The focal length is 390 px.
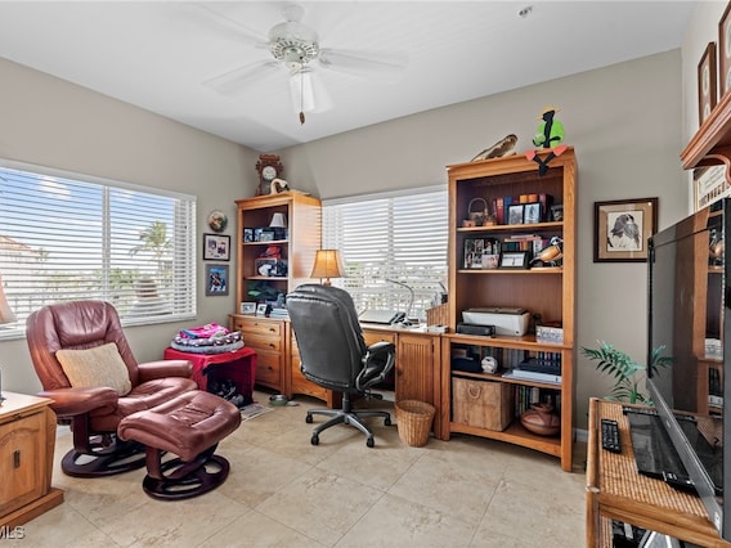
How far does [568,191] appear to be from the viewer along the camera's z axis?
257cm

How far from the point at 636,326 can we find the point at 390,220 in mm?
2095

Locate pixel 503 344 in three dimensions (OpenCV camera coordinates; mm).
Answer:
(924, 471, 2646)

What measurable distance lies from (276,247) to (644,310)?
327 cm

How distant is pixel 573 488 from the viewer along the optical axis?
2.27m

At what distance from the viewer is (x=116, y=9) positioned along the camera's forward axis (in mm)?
2092

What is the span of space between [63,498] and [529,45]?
149 inches

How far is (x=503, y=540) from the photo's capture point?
1806 mm

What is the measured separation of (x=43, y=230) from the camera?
2.76 metres

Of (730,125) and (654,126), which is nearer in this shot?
(730,125)

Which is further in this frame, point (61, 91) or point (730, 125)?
point (61, 91)

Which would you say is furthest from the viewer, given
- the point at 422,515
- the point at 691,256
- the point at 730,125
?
the point at 422,515

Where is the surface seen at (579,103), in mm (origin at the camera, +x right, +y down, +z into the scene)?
(1562, -1251, 2909)

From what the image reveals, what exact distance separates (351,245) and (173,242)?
1759 millimetres

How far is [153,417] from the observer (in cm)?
203

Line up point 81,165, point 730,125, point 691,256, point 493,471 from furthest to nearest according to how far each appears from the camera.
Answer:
point 81,165 > point 493,471 > point 691,256 > point 730,125

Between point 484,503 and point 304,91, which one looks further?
point 304,91

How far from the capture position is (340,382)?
2748 mm

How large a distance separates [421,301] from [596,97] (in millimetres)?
2037

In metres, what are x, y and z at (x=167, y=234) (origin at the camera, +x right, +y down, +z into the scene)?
(-1.91, -0.38, 3.63)

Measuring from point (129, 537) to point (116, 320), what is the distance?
1602 mm

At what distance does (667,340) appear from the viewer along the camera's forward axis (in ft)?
4.48

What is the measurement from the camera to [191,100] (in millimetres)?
3208
